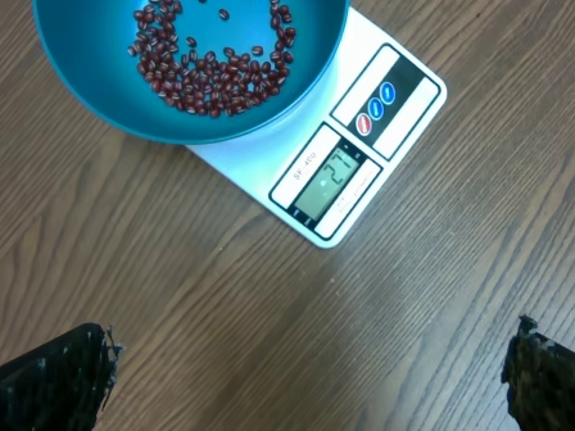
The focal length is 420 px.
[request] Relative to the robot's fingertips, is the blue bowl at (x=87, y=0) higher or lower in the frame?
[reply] Higher
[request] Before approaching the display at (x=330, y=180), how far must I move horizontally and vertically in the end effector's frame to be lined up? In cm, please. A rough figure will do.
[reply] Right: 1cm, down: 5cm
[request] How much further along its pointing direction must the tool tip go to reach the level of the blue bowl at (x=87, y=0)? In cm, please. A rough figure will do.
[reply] Roughly 21cm
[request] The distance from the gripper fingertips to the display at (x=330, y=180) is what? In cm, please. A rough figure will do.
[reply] Roughly 21cm
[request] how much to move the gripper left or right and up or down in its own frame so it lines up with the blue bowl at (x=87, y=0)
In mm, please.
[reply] Left: 137mm, up: 71mm
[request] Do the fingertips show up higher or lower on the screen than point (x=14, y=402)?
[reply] Higher
